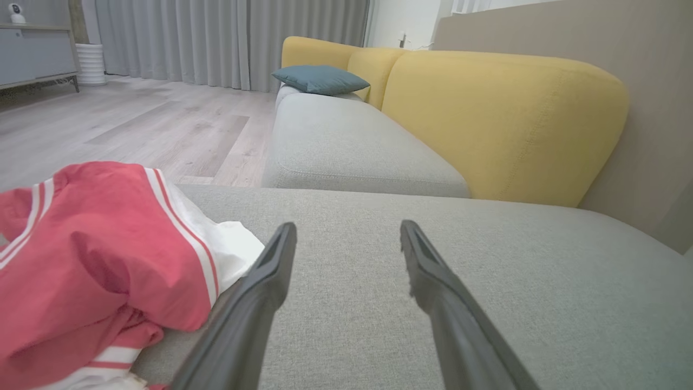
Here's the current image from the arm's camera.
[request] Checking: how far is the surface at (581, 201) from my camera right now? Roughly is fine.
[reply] 77 cm.
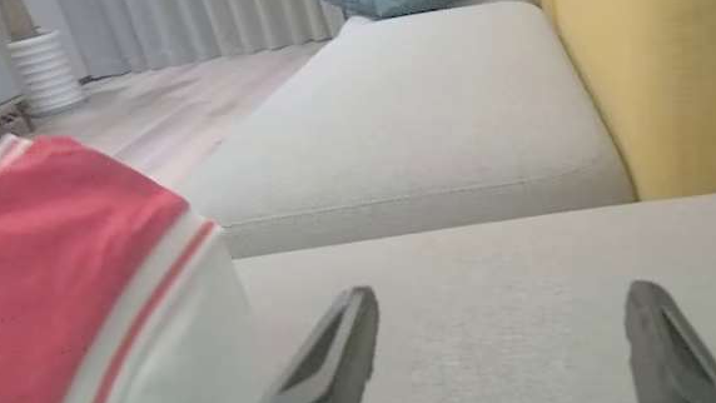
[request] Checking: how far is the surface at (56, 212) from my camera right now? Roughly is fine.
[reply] 25 cm.
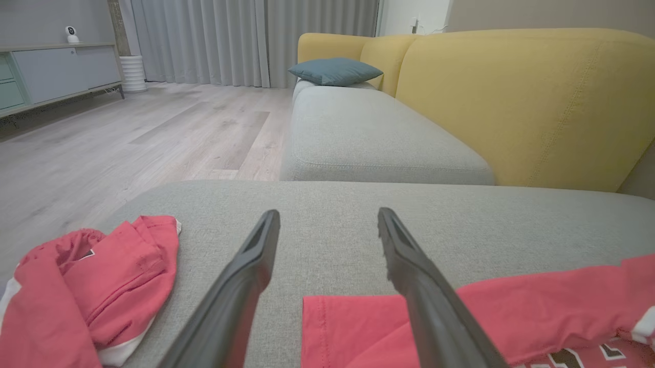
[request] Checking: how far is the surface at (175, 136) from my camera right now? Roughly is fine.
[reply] 161 cm.
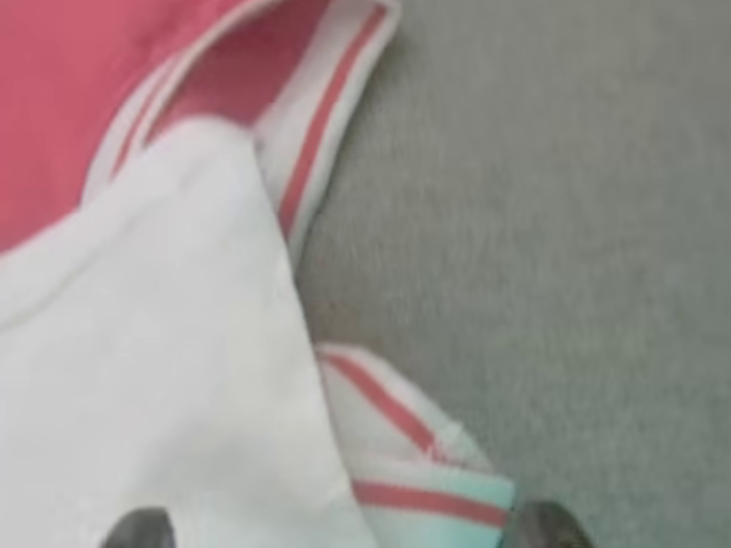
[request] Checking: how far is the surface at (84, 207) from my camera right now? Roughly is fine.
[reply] 20 cm.
